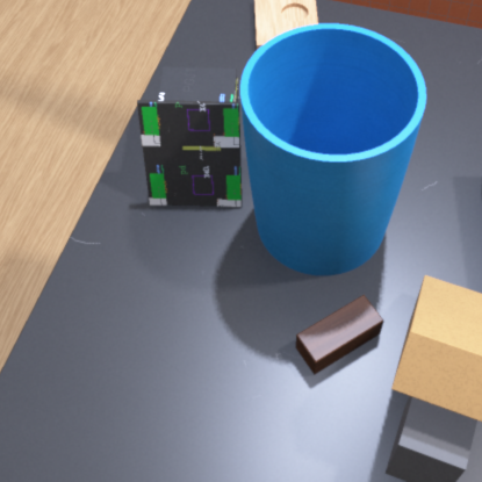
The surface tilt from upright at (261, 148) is 1°.
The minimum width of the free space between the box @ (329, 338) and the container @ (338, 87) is 0.03 m.
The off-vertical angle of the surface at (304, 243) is 3°.
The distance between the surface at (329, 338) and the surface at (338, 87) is 0.19 m.
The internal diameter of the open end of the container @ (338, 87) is 0.11 m.
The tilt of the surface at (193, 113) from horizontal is 72°.
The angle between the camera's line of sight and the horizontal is 59°.
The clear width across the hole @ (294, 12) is 0.03 m.
